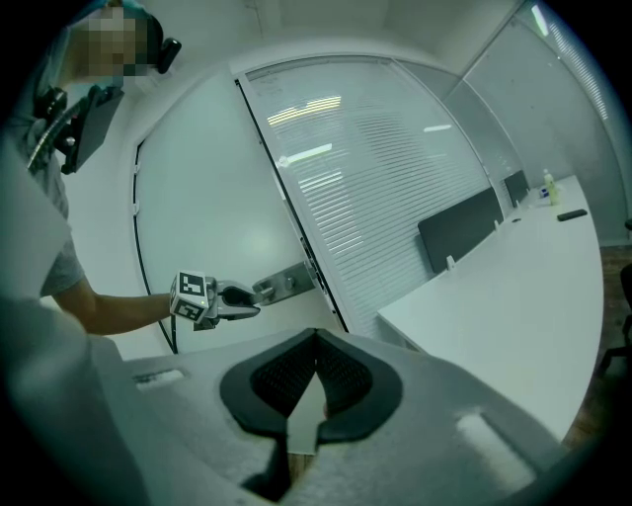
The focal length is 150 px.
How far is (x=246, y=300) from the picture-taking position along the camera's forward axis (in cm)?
33.9

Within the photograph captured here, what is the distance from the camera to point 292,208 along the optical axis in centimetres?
54.3

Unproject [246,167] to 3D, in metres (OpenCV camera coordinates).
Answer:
(-0.299, -0.350, 0.530)

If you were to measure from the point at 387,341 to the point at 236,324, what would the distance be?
62.3 cm

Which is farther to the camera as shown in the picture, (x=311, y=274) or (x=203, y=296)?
(x=311, y=274)

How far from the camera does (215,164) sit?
523 mm

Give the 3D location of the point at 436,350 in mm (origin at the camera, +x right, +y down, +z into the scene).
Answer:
(244, 203, 229)

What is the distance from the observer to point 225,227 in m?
0.520

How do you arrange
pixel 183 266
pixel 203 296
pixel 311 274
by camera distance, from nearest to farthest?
1. pixel 203 296
2. pixel 311 274
3. pixel 183 266

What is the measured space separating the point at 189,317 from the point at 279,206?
1.464 ft

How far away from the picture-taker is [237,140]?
53.0 centimetres

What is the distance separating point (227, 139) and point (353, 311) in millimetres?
926

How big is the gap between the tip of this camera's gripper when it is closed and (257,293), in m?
0.290

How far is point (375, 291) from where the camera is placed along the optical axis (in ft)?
1.808

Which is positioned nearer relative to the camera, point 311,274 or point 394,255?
point 311,274

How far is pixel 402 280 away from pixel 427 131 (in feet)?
2.707

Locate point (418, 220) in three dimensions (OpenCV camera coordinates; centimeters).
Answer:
(42.5, -13.7, 56.7)

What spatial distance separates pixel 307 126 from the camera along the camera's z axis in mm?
557

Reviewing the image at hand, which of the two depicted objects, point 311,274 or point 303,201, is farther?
point 303,201

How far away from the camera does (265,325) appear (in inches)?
20.43

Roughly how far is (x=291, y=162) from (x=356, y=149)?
0.941 ft

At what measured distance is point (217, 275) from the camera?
514 mm

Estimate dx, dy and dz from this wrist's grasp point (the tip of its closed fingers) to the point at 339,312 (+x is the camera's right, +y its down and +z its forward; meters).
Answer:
(0.083, 0.175, 0.434)

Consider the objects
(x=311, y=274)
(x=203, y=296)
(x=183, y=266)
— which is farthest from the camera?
(x=183, y=266)

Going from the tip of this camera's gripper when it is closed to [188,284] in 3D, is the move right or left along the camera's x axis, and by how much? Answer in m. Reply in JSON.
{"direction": "left", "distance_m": 0.234}

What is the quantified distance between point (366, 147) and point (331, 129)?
7.07 inches

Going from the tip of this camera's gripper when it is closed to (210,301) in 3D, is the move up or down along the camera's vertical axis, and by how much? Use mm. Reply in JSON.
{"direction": "down", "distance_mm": 47}
